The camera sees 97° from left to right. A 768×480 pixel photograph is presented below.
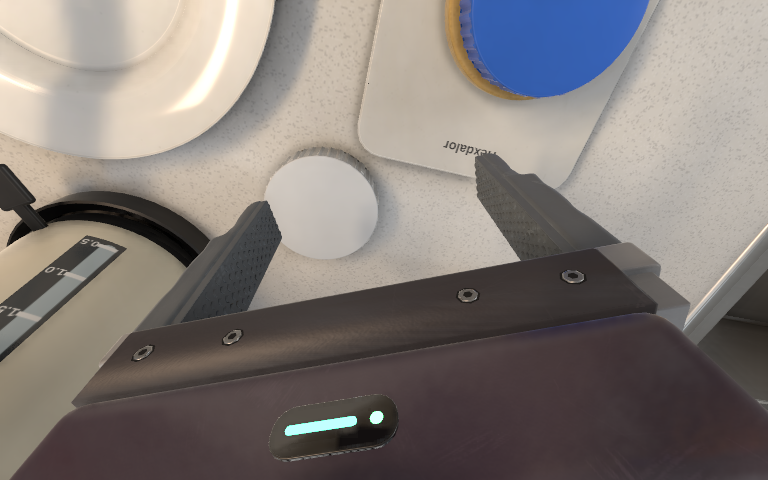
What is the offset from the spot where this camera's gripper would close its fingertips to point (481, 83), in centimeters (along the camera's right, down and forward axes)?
(6.6, -7.4, 2.5)

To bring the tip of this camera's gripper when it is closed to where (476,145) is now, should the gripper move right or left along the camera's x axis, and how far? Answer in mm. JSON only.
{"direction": "right", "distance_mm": 75}

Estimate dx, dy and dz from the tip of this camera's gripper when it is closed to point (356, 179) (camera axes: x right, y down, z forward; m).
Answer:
(-0.015, -0.023, 0.071)

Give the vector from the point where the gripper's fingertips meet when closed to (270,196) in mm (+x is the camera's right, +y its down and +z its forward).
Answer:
(-81, -11, 76)

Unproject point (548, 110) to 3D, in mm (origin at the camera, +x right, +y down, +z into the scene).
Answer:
(117, -92, 243)

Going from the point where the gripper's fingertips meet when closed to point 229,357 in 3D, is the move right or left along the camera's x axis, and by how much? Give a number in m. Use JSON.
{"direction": "left", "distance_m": 0.025}

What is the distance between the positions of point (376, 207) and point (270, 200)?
0.268ft

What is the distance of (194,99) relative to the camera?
0.749 ft

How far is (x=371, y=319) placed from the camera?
6.9cm

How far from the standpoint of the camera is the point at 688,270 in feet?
1.110

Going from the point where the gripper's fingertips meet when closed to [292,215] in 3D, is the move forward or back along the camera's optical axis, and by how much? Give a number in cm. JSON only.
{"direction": "forward", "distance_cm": 8.4}

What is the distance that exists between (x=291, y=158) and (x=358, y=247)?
88 mm

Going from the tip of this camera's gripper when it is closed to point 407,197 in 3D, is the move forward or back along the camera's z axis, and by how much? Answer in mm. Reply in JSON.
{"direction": "forward", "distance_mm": 107}

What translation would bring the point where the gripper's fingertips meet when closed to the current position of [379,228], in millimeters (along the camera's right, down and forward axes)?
(2, 12, 121)

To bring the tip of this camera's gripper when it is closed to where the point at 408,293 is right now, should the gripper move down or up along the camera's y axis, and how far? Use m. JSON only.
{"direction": "down", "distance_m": 0.034}

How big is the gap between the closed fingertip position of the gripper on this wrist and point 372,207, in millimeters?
83

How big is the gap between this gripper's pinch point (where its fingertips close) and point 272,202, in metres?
0.112

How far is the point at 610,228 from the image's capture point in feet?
1.024

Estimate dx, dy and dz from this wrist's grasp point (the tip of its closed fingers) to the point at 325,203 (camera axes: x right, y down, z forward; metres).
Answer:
(-0.040, -0.006, 0.080)

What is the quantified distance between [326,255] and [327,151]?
8.5 centimetres
